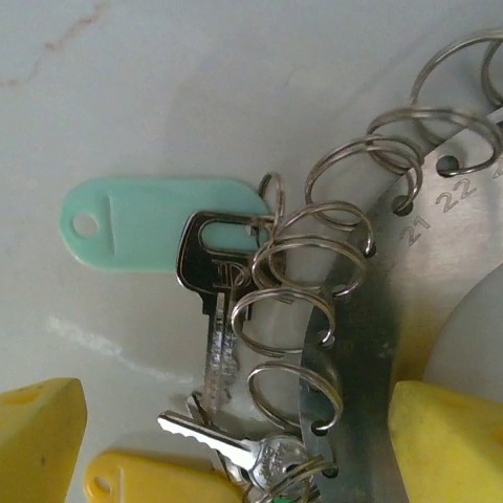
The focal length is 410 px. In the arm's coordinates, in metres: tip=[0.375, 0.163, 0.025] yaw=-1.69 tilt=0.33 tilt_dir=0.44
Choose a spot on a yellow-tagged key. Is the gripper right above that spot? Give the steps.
Yellow-tagged key: at (118, 477)
Going straight down, the gripper lands at: (241, 388)
Offset right in the picture ≈ -0.035 m
Offset up in the picture ≈ -0.034 m
Picture right, in the arm's axes = (cos(yaw), sin(yaw)) = (cos(-1.69), sin(-1.69)) = (-0.119, -0.993)
Picture up, in the arm's axes = (-sin(yaw), cos(yaw)) = (0.993, -0.119)
Move = offset right × picture right + offset up × picture up = -0.035 × (-0.119, -0.993) + (-0.034) × (0.993, -0.119) = (-0.030, 0.039) m
Target = tip + move = (0.375, 0.163) + (-0.030, 0.039) = (0.345, 0.202) m
Distance to move = √((-0.030)² + 0.039²) = 0.049 m
Lined up (within 0.02 m)? 0.049 ≥ 0.02, so no
